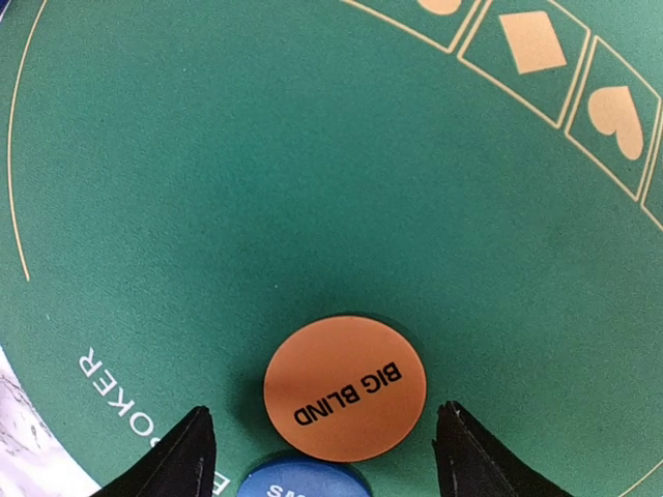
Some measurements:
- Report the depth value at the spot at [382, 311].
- 10.3 cm
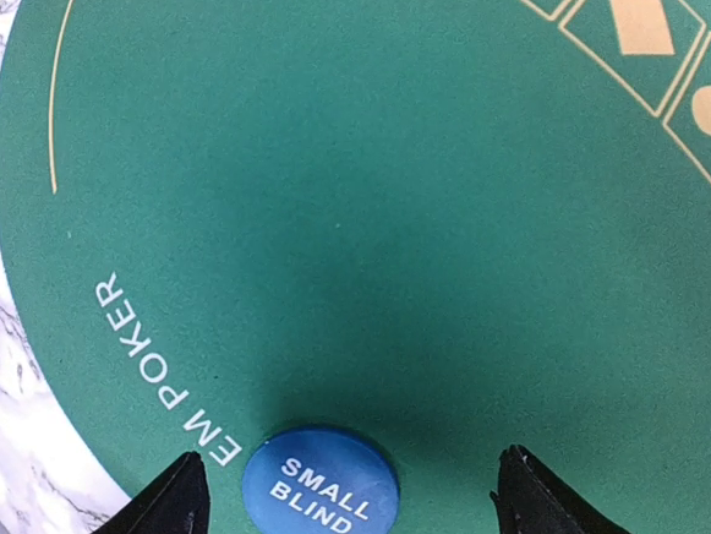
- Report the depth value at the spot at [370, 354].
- 11.5 cm
